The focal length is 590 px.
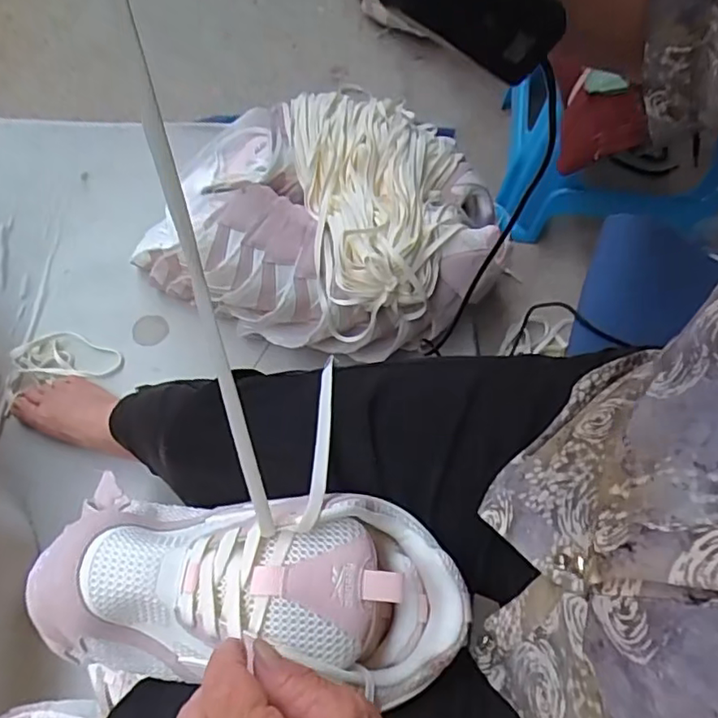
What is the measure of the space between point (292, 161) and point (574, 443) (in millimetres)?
580

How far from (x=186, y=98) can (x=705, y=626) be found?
4.435ft

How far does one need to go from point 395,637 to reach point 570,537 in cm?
12.3

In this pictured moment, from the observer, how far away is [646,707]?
20.4 centimetres

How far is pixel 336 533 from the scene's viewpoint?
341 millimetres

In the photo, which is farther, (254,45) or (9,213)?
(254,45)

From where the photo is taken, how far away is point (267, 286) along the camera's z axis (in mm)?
712

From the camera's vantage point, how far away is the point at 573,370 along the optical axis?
412 mm

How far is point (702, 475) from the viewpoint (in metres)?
0.209

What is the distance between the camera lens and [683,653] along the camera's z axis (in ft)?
0.636

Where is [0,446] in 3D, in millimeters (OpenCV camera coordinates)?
(-464, 113, 767)

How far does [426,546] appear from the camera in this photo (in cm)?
35.7

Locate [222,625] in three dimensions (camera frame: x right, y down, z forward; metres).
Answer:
(-0.074, 0.144, 0.320)

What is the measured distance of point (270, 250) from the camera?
27.71 inches

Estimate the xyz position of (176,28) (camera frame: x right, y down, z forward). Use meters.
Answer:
(-0.350, -0.635, 1.139)

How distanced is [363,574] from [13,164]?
37.18 inches

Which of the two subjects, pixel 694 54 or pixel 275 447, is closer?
pixel 694 54

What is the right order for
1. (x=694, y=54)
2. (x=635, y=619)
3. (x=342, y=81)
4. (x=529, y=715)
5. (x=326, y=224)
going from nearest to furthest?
1. (x=635, y=619)
2. (x=694, y=54)
3. (x=529, y=715)
4. (x=326, y=224)
5. (x=342, y=81)

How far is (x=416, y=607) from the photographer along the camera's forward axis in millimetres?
355

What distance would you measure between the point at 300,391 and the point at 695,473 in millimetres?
272

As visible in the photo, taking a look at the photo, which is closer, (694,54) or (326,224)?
(694,54)

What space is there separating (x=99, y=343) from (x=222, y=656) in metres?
0.677

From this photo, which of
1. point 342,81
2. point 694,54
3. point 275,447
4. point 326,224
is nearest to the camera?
point 694,54
